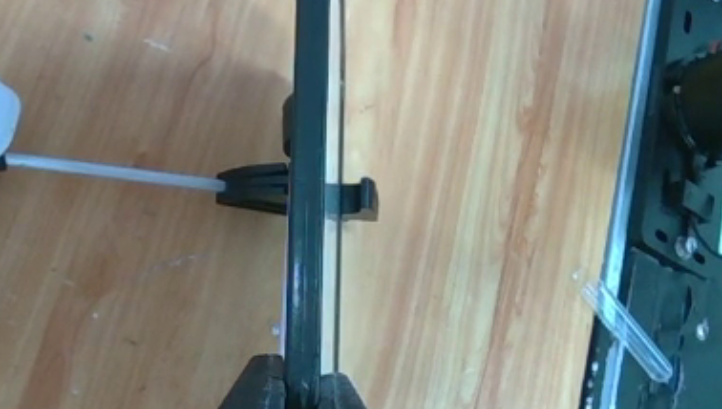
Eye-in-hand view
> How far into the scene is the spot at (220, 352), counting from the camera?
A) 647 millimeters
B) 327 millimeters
B)
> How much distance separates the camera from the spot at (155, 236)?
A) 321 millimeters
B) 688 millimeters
A)
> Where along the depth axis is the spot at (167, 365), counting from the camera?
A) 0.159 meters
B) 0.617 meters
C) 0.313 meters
C)
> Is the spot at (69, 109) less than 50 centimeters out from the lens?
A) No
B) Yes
B)
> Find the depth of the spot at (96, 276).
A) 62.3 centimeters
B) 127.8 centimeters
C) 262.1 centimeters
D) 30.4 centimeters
D)
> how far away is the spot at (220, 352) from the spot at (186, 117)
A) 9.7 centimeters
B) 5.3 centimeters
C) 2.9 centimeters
A)
